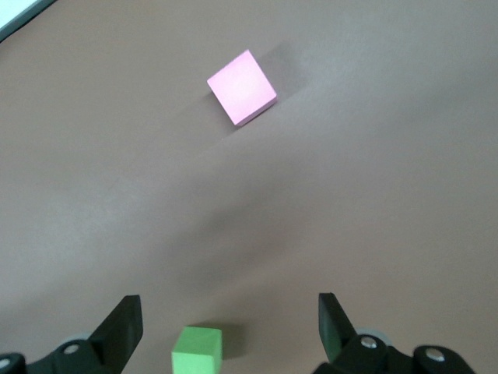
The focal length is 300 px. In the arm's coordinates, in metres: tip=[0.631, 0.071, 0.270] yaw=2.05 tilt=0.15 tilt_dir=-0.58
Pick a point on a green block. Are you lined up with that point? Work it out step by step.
Green block: at (196, 354)
Going straight down, the gripper lands at: (265, 195)
Gap right in the image ≈ -0.094 m
Gap up in the image ≈ -0.220 m
Image right, in the arm's axes = (cos(yaw), sin(yaw)) = (cos(2.05), sin(2.05)) = (-0.461, 0.887)
Image up, in the arm's axes = (-sin(yaw), cos(yaw)) = (-0.887, -0.461)
Move = gap right × image right + gap up × image up = -0.094 × (-0.461, 0.887) + (-0.220) × (-0.887, -0.461) = (0.238, 0.018) m
New position = tip + move = (0.631, 0.071) + (0.238, 0.018) = (0.869, 0.089) m
Length of the move = √(0.238² + 0.018²) = 0.239 m
Lined up (within 0.02 m)? 0.239 ≥ 0.02, so no
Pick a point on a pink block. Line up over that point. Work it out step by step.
Pink block: at (244, 93)
Going straight down, the gripper lands at: (265, 195)
Gap right in the image ≈ -0.019 m
Gap up in the image ≈ 0.132 m
Image right, in the arm's axes = (cos(yaw), sin(yaw)) = (cos(2.05), sin(2.05)) = (-0.461, 0.887)
Image up, in the arm's axes = (-sin(yaw), cos(yaw)) = (-0.887, -0.461)
Move = gap right × image right + gap up × image up = -0.019 × (-0.461, 0.887) + 0.132 × (-0.887, -0.461) = (-0.108, -0.078) m
New position = tip + move = (0.631, 0.071) + (-0.108, -0.078) = (0.523, -0.007) m
Length of the move = √((-0.108)² + (-0.078)²) = 0.133 m
Already lined up (within 0.02 m)? 0.133 ≥ 0.02, so no
